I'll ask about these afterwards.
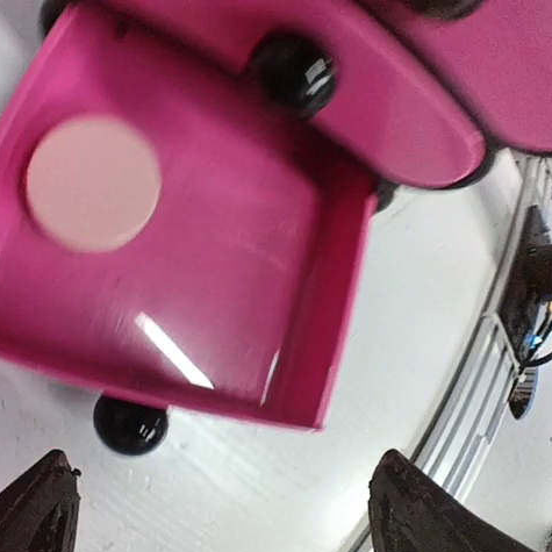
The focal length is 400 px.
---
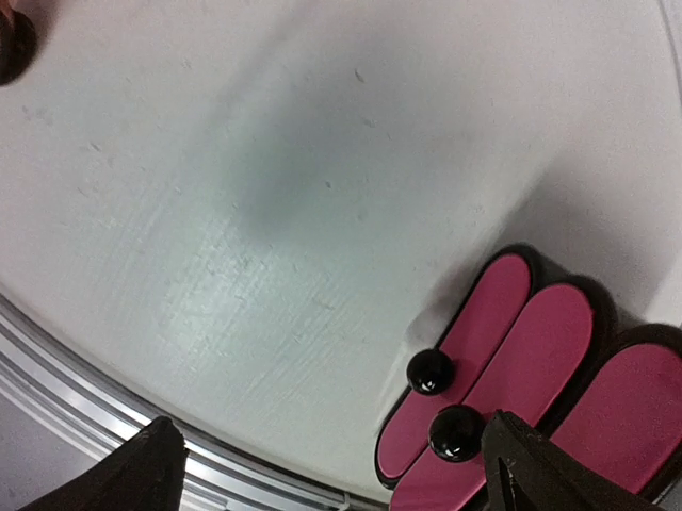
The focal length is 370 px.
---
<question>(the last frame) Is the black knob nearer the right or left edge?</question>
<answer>right</answer>
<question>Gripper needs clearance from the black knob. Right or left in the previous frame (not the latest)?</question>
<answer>right</answer>
